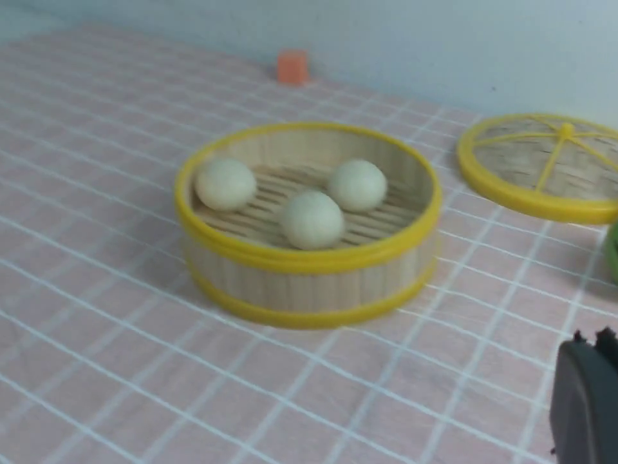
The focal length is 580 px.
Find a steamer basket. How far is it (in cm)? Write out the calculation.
Position in the image: (288, 287)
Endpoints: (182, 225), (435, 225)
Size in pixels = 435 - 182 = 253 px
Actual size ≈ 19.6 cm
Depth = focal length · actual size / size in pixels = 580 · 19.6 / 253 = 44.9 cm
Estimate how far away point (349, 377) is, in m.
0.410
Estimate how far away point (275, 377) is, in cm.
41.0
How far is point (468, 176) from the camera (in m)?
0.638
